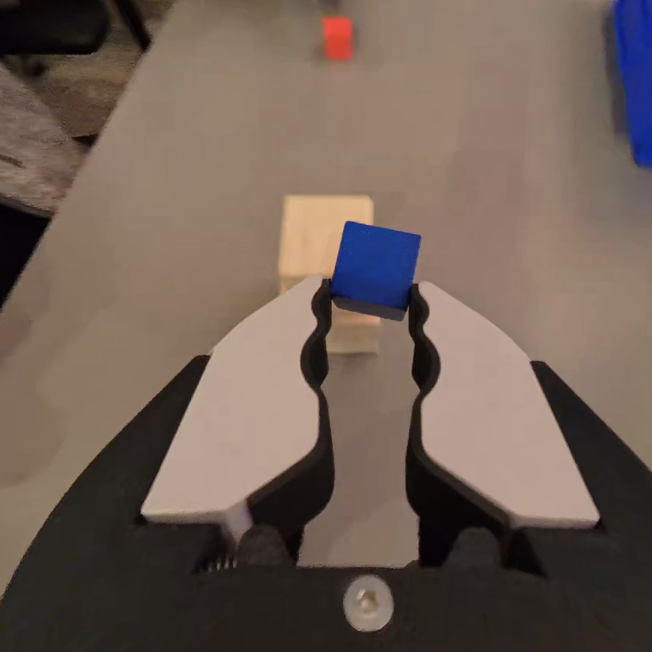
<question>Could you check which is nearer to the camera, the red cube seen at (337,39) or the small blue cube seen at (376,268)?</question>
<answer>the small blue cube</answer>
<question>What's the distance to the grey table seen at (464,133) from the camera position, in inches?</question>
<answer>11.8 inches</answer>
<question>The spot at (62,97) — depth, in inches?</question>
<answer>57.8 inches</answer>
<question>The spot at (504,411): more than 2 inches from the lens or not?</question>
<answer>yes</answer>
